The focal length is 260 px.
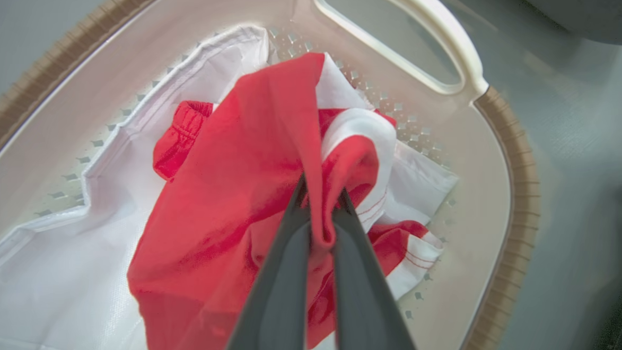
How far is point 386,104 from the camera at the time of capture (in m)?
0.177

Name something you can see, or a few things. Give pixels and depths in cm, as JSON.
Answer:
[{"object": "basket", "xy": [509, 201], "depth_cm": 12.9}, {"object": "white cloth liner", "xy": [52, 255], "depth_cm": 15.8}]

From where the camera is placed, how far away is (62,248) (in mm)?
162

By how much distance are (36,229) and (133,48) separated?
0.122m

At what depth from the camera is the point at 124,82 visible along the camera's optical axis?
15.3 centimetres

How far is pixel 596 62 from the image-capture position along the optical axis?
0.332 meters

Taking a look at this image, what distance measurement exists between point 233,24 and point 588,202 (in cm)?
44.2

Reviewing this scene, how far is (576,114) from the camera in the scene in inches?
12.46

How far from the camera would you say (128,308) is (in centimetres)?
18.8

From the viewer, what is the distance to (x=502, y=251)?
0.124 metres

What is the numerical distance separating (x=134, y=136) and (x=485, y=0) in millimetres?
439

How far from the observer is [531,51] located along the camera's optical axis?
0.321 meters

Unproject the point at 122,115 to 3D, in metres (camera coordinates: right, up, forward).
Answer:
(-0.122, 0.038, 0.164)

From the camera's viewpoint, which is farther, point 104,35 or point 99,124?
point 99,124

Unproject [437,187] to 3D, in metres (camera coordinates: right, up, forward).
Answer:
(0.087, -0.009, 0.176)

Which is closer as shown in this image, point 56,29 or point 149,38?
point 149,38

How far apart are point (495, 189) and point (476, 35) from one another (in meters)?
0.279

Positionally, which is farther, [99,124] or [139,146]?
[139,146]
